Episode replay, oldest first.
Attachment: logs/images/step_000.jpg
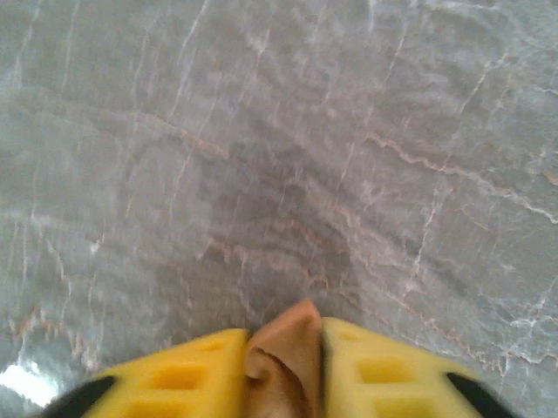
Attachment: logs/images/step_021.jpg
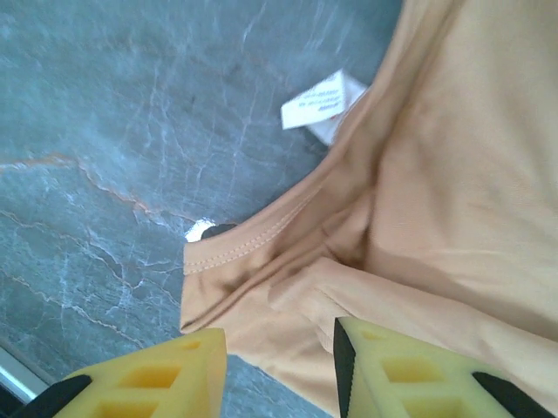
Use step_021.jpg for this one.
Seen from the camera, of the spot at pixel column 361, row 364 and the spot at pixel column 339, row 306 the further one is the spot at pixel column 339, row 306.
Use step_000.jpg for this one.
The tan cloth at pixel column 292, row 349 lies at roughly 8.0 cm from the camera.
